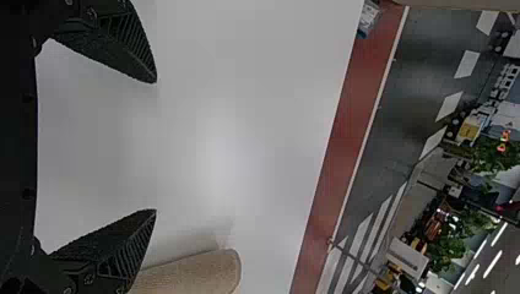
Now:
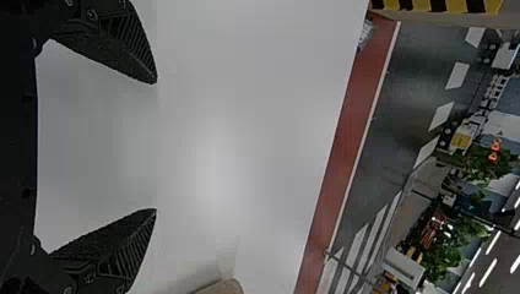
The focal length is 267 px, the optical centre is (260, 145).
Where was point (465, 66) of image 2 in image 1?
[475, 55]
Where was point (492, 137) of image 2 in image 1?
[501, 128]
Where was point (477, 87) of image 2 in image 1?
[487, 77]
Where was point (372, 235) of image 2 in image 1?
[376, 226]
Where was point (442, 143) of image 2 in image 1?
[449, 134]
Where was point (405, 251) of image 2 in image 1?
[409, 242]
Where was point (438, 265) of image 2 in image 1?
[442, 256]
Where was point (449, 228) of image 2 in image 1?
[454, 220]
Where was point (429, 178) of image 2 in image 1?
[435, 168]
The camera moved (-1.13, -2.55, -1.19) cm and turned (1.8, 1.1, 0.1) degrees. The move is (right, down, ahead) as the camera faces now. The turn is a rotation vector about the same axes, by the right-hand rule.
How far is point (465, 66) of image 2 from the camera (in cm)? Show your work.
In image 1: (475, 55)
Lens distortion: small
Corrected for the turn = (475, 55) rotated by (-1.8, -1.1, -0.1) degrees = (464, 65)
Disparity in x = 464 - 465 = -1 px, too small to triangulate
Depth ~ 610.6 cm
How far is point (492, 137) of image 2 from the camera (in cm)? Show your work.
In image 1: (501, 128)
Lens distortion: small
Corrected for the turn = (501, 128) rotated by (-1.8, -1.1, -0.1) degrees = (491, 136)
Disparity in x = 491 - 492 = -1 px, too small to triangulate
Depth ~ 867.9 cm
